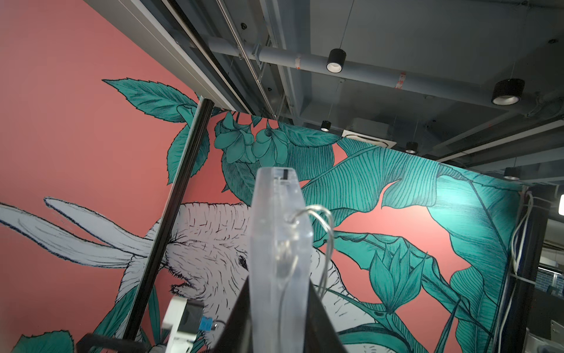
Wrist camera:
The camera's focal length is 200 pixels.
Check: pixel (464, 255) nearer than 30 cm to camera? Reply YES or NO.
NO
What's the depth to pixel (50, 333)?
It's roughly 47.8 cm from the lens.
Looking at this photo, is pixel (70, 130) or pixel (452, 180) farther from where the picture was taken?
Looks like pixel (452, 180).
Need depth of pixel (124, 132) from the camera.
The camera is 52.7 cm from pixel (124, 132).
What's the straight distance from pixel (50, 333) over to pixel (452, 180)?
About 110.5 cm.
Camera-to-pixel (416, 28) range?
I'd estimate 231.0 cm.
